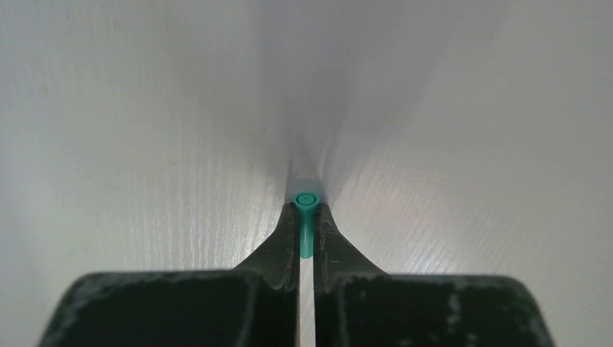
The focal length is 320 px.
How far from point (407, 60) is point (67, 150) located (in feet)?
0.474

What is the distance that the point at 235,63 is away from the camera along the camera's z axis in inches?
4.64

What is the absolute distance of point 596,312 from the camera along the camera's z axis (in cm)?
19.3

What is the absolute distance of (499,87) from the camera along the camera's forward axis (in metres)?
0.120

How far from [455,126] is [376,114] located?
0.108 ft

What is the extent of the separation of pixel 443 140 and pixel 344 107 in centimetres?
4.5

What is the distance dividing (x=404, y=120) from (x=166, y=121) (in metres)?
0.096

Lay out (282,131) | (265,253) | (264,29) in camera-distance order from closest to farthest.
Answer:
(265,253) → (264,29) → (282,131)

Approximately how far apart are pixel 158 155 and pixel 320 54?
0.264ft

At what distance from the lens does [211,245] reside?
168mm

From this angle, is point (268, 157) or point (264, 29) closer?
point (264, 29)

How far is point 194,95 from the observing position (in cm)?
12.5

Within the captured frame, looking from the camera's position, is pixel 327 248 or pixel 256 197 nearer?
pixel 327 248

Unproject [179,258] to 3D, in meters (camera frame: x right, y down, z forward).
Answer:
(-0.068, 0.046, 0.174)

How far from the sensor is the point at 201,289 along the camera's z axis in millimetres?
33

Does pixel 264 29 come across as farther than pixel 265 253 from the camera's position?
Yes

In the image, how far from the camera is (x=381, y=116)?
128 mm

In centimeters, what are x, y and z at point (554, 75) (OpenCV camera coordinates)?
(9.3, -3.7, 11.7)

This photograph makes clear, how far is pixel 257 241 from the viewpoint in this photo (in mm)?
166

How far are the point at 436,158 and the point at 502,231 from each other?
60 millimetres

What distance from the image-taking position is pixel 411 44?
0.113 m

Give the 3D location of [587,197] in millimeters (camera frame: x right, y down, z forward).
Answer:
(132, 11, 147)

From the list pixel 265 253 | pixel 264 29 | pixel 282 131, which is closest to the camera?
pixel 265 253
